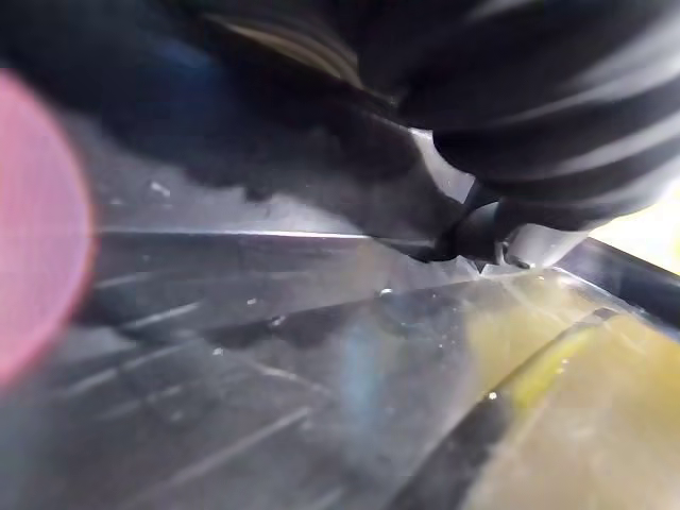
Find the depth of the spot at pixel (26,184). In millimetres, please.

~80 mm.

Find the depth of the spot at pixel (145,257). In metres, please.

~0.101 m.

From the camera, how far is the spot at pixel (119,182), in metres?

~0.101 m.

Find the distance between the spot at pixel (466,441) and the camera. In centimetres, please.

~11.2 cm.

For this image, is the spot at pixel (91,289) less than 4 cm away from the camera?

No.

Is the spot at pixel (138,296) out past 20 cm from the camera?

No.

